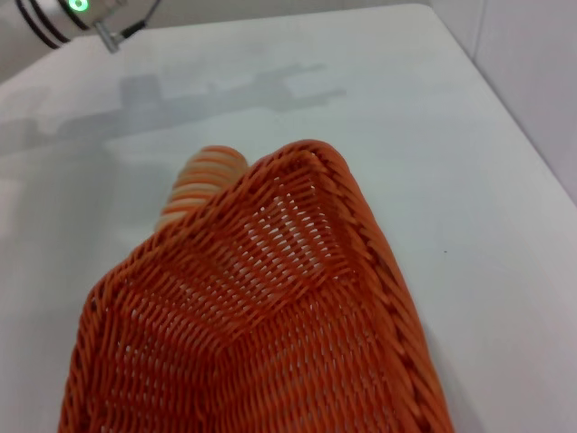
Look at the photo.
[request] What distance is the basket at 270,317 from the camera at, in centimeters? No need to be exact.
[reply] Around 43 centimeters
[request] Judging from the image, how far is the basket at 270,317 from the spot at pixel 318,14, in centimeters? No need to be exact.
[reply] Around 54 centimeters
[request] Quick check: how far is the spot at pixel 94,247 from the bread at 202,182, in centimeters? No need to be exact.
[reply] Around 11 centimeters
